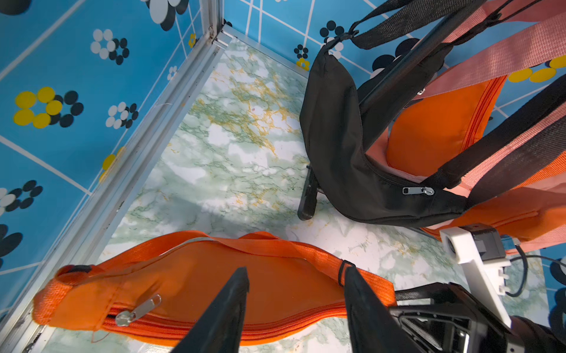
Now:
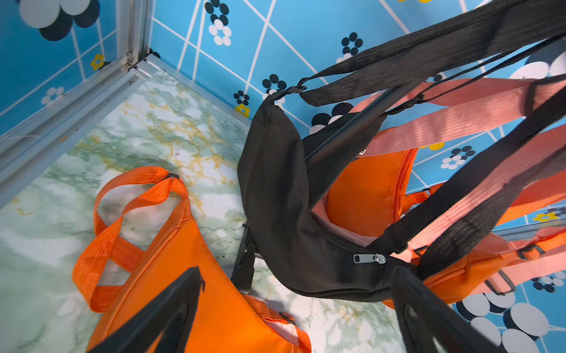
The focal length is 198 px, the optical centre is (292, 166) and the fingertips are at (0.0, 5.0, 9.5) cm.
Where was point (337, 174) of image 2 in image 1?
[392, 117]
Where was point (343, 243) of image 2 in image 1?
[395, 179]
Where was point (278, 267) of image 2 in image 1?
[336, 198]
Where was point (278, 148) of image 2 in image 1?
[333, 96]
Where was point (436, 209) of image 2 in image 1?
[495, 143]
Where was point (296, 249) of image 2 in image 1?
[349, 182]
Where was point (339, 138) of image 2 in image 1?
[392, 79]
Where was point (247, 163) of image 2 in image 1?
[307, 113]
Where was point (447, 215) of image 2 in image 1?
[504, 148]
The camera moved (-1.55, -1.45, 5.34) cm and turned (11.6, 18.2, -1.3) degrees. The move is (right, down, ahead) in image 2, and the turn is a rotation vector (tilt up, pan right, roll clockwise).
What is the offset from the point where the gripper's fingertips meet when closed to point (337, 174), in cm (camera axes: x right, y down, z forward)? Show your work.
In image 1: (392, 117)
Lens distortion: small, but non-square pixels can throw off triangulation
Depth ≈ 28.6 cm
Right of the camera = (x − centre x) × depth ÷ focal length = (337 − 292) × 28.6 ÷ 198 = 6.5 cm
Down from the camera = (y − centre y) × depth ÷ focal length = (174 − 166) × 28.6 ÷ 198 = 1.2 cm
Offset = (right, down, depth) − fingertips = (6.5, 1.2, 28.6) − (0.0, 5.0, 9.5) = (6.5, -3.8, 19.1) cm
Would closing now pinch that exact spot? no
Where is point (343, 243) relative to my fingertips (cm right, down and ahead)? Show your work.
In image 1: (395, 179)
Lens distortion: small, but non-square pixels can throw off triangulation
Depth ≈ 26.0 cm
Right of the camera ≈ 6.7 cm
Down from the camera ≈ 9.5 cm
Offset = (right, down, depth) − fingertips = (6.7, 9.5, 26.0) − (0.0, 5.0, 9.5) = (6.7, 4.5, 16.5) cm
Would closing now pinch that exact spot? no
